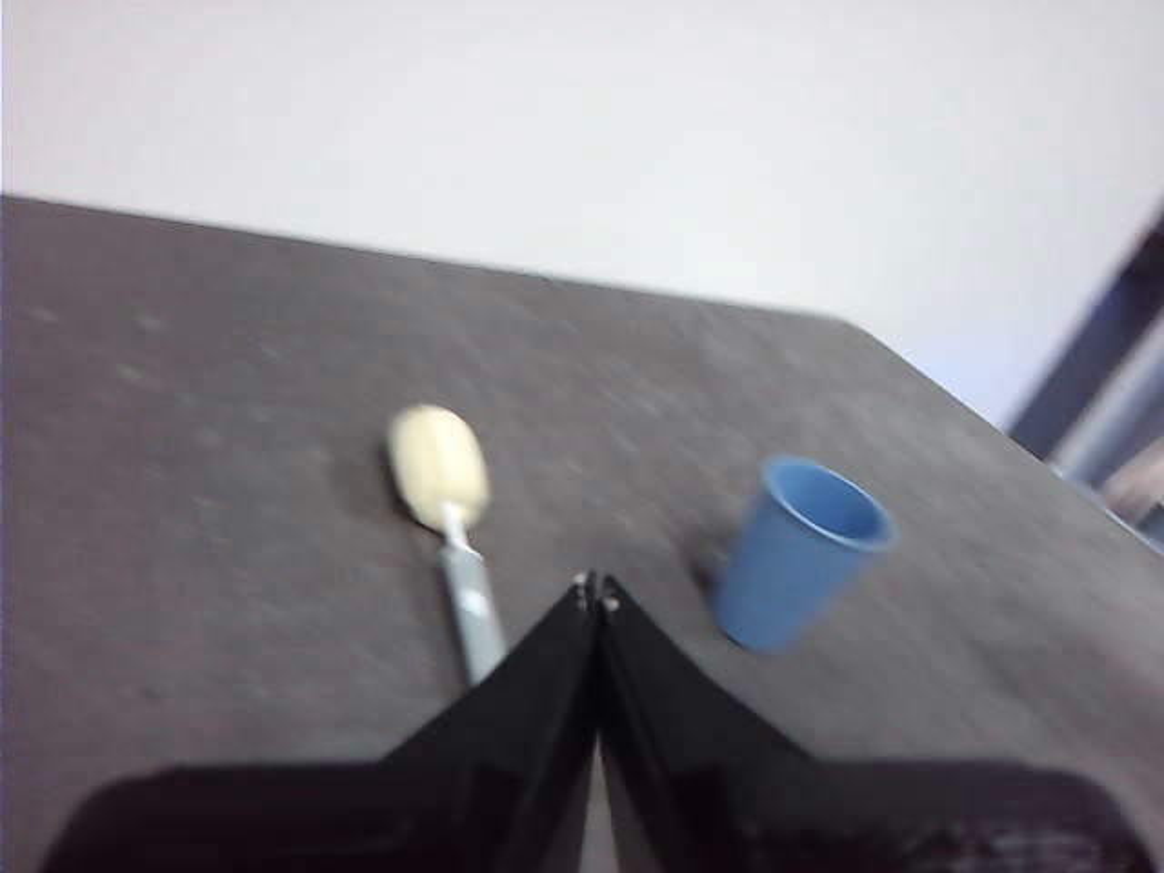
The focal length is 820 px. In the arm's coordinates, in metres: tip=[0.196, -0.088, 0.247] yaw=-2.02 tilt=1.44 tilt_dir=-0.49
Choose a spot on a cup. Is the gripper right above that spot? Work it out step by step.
Cup: at (813, 531)
Going straight down, the gripper lands: below the image
Offset right in the image ≈ 0.178 m
Offset up in the image ≈ 0.285 m
Image right, in the arm's axes = (cos(yaw), sin(yaw)) = (cos(-2.02), sin(-2.02)) = (-0.434, -0.901)
Image up, in the arm's axes = (-sin(yaw), cos(yaw)) = (0.901, -0.434)
Move = offset right × image right + offset up × image up = 0.178 × (-0.434, -0.901) + 0.285 × (0.901, -0.434) = (0.180, -0.284) m
Target = tip + move = (0.196, -0.088) + (0.180, -0.284) = (0.376, -0.372) m
Distance to move = √(0.180² + (-0.284)²) = 0.336 m
Lined up (within 0.02 m)? 0.336 ≥ 0.02, so no
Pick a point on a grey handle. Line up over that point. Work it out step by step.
Grey handle: at (466, 573)
Going straight down, the gripper lands: below the image
Offset right in the image ≈ -0.003 m
Offset up in the image ≈ 0.271 m
Image right, in the arm's axes = (cos(yaw), sin(yaw)) = (cos(-2.02), sin(-2.02)) = (-0.434, -0.901)
Image up, in the arm's axes = (-sin(yaw), cos(yaw)) = (0.901, -0.434)
Move = offset right × image right + offset up × image up = -0.003 × (-0.434, -0.901) + 0.271 × (0.901, -0.434) = (0.245, -0.115) m
Target = tip + move = (0.196, -0.088) + (0.245, -0.115) = (0.441, -0.203) m
Distance to move = √(0.245² + (-0.115)²) = 0.271 m
Lined up to begin with (within 0.02 m)? 0.271 ≥ 0.02, so no
